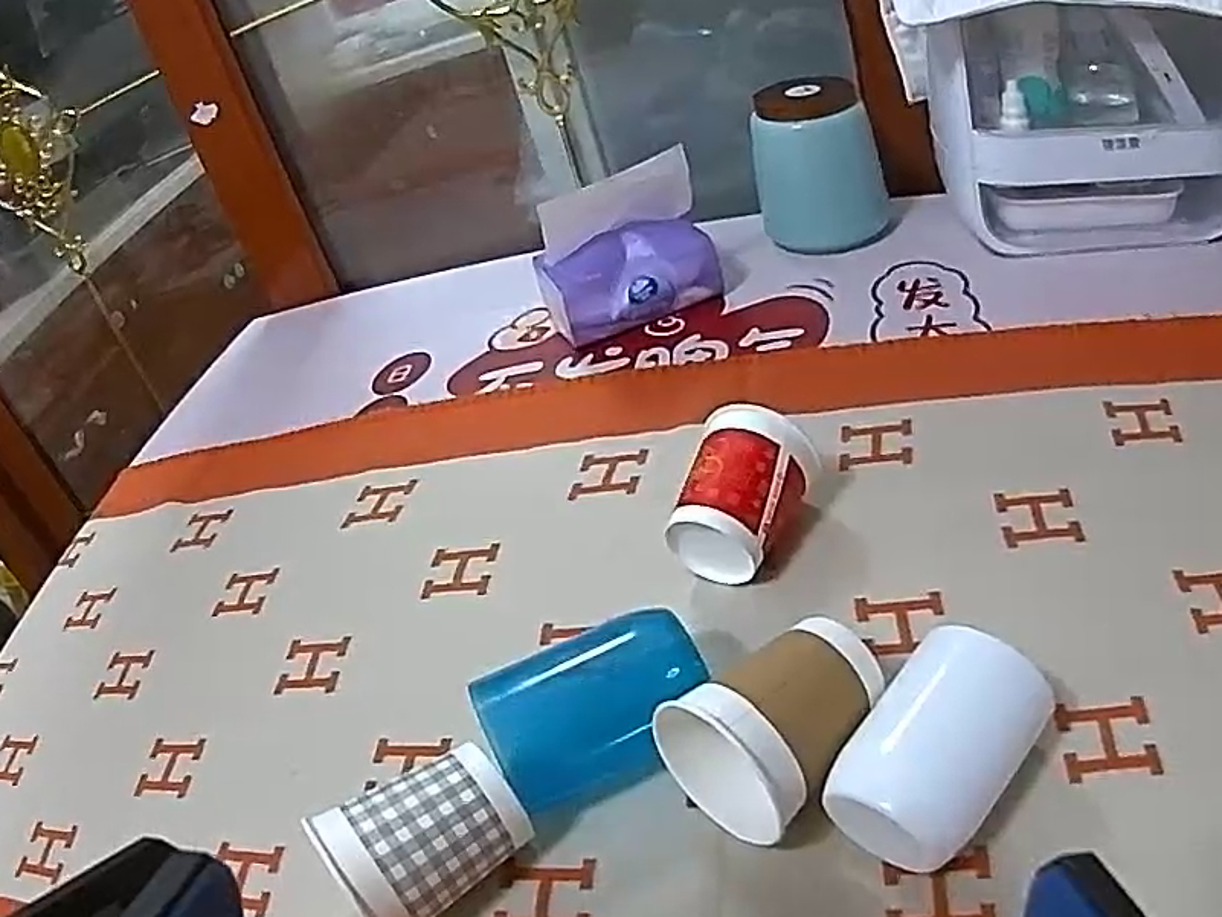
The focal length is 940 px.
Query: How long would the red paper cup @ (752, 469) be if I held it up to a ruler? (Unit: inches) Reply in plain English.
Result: Somewhere around 3.8 in.
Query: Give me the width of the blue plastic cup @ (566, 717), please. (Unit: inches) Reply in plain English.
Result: About 2.8 in across.
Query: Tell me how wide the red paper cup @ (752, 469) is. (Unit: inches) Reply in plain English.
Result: Roughly 2.4 in.
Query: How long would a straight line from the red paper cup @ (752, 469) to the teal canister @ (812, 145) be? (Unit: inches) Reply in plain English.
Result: It comes to 14.2 in.
